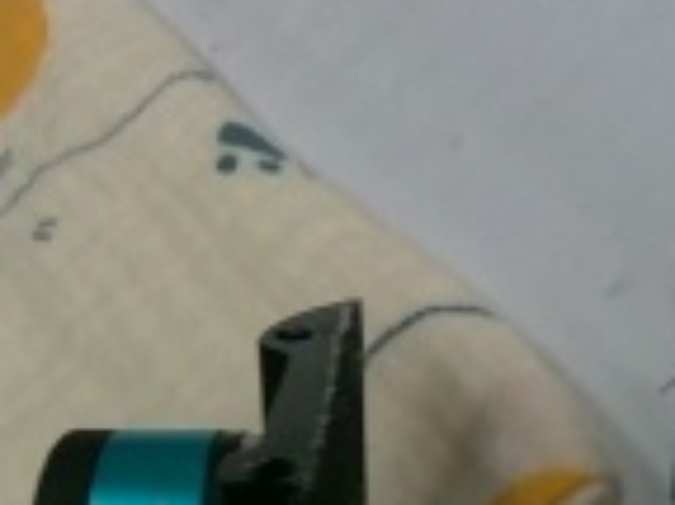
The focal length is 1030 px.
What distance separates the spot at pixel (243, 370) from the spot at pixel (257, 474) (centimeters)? 5.3
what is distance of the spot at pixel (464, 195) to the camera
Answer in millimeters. 143
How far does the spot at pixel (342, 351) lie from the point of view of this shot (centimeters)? 8.9
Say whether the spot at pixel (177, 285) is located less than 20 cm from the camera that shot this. yes
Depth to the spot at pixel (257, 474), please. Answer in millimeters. 70
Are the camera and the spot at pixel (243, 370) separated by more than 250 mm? no
